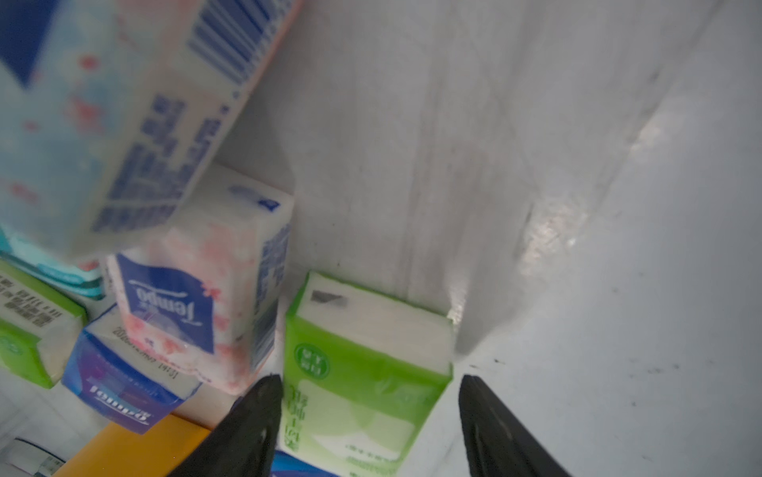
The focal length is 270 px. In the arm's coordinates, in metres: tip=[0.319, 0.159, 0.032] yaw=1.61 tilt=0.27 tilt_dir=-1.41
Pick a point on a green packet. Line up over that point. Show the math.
Green packet: pixel (369, 346)
Going straight down, the gripper lands at: (373, 391)
Offset right in the picture ≈ 0.000 m
Offset up in the picture ≈ 0.028 m
Picture right, in the arm's axes = (cos(yaw), sin(yaw)) = (cos(1.61), sin(1.61)) = (-0.039, 0.999)
Picture up, in the arm's axes = (-sin(yaw), cos(yaw)) = (-0.999, -0.039)
Move = offset right · picture right + offset up · picture up = 0.000 · (-0.039, 0.999) + 0.028 · (-0.999, -0.039) = (-0.028, -0.001) m
Goal = tip + move = (0.319, 0.159) + (-0.028, -0.001) = (0.291, 0.158) m
Distance to move = √((-0.028)² + (-0.001)²) = 0.028 m
Lined up before moving (within 0.02 m)? 0.028 ≥ 0.02, so no
